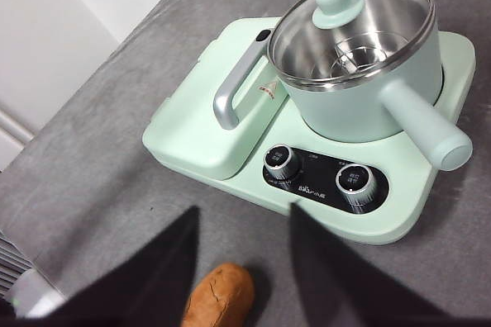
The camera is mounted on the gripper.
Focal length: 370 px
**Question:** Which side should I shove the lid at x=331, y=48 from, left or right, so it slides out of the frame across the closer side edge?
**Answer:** Left

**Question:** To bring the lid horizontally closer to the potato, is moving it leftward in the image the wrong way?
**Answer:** No

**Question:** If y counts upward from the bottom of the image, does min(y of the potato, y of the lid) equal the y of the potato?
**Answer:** Yes

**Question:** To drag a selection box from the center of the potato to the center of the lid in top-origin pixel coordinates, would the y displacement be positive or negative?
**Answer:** Negative

